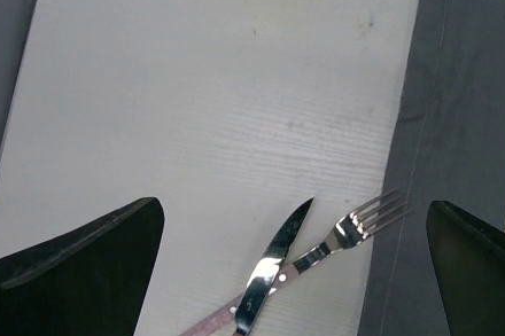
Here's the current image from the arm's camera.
1. Is the matching fork at <347, 232> left of the robot's gripper in this frame? Answer in JSON.
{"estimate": false}
2. Would a 3.9cm advance along the gripper axis move the fingertips beyond the level of the matching fork at <347, 232>? Answer in JSON.
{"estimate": false}
3. In this photo, with respect to the matching fork at <347, 232>, does the pink-handled steel knife at <249, 309> appear left or right? Answer in JSON.
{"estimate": "left"}
4. Starting at the matching fork at <347, 232> in the picture, would you move down or up to reach the pink-handled steel knife at <249, 309>? Answer in JSON.
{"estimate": "down"}
